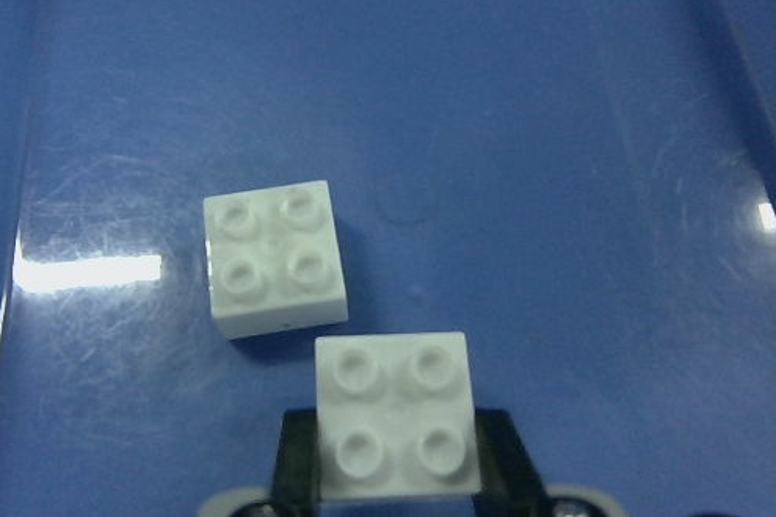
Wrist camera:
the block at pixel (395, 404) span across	1.2 inches
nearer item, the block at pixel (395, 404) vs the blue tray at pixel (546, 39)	The block
